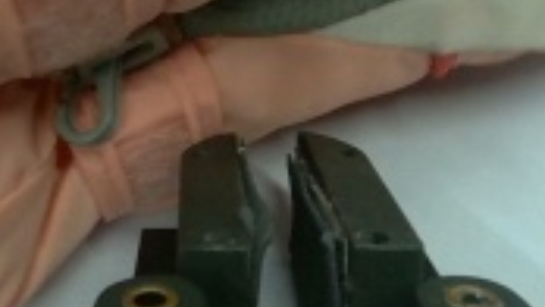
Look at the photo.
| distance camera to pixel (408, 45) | 0.109 m |
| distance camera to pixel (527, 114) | 0.140 m |
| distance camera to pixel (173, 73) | 0.120 m |
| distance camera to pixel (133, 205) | 0.110 m |
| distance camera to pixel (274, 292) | 0.101 m |
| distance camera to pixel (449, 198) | 0.128 m |
